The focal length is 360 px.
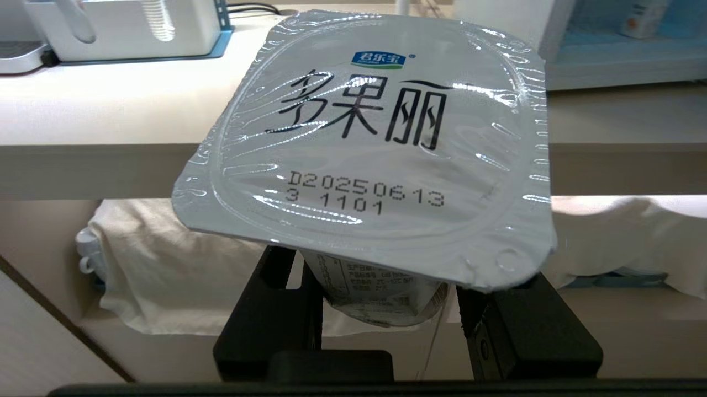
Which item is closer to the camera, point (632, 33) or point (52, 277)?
point (632, 33)

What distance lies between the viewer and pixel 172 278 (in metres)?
0.813

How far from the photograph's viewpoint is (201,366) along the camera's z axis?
0.925m

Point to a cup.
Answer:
(376, 149)

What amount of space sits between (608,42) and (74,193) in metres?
0.860

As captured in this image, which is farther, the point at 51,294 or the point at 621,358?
the point at 621,358

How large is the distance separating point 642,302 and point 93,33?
4.249ft

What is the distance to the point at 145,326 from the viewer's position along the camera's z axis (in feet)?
2.637

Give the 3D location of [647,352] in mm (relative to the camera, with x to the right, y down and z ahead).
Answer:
(764, 400, 929)

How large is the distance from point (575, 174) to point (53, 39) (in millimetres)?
894

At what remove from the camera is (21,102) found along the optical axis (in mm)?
547

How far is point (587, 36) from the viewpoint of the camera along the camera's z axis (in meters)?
0.597

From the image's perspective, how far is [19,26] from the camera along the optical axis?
2.162 ft

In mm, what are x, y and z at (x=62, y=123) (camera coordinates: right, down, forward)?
(-413, -107, 502)

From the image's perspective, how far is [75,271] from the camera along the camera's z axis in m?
0.791

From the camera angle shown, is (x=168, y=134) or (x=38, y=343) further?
(x=38, y=343)

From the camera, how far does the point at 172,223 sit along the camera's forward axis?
76.4 centimetres

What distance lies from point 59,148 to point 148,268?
0.409 m
